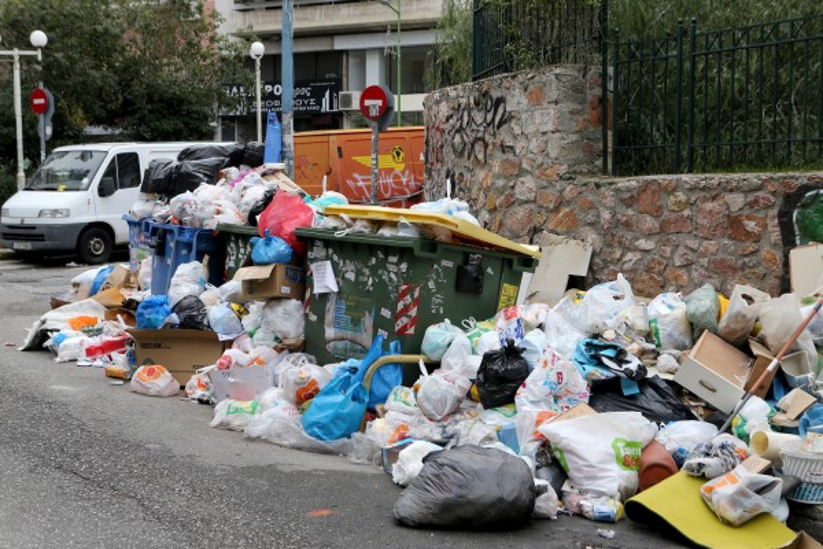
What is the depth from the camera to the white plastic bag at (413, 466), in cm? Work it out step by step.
Edge pixels: (431, 442), (392, 481)
Real size parallel to the image plane ≈ 29.7 cm
Size in pixels = √((431 - 392)² + (481 - 442)²) = 55 px
Focal length ≈ 1070 px
Depth = focal length × real size / size in pixels = 1070 × 29.7 / 55 = 577.8 cm
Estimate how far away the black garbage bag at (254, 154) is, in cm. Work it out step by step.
Edge pixels: (253, 141), (253, 167)
Real size parallel to the image plane ≈ 29.5 cm
Size in pixels = 167 - 141 = 26 px
Depth = focal length × real size / size in pixels = 1070 × 29.5 / 26 = 1214.0 cm
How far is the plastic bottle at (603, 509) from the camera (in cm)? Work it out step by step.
Edge pixels: (579, 509), (623, 509)
Real size parallel to the image plane ≈ 21.3 cm
Size in pixels = 623 - 579 = 44 px
Depth = focal length × real size / size in pixels = 1070 × 21.3 / 44 = 518.0 cm
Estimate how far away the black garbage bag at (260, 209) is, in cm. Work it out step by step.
Edge pixels: (272, 188), (250, 225)
Real size parallel to the image plane ≈ 37.6 cm
Size in pixels = √((272 - 250)² + (225 - 188)²) = 43 px
Depth = focal length × real size / size in pixels = 1070 × 37.6 / 43 = 935.6 cm
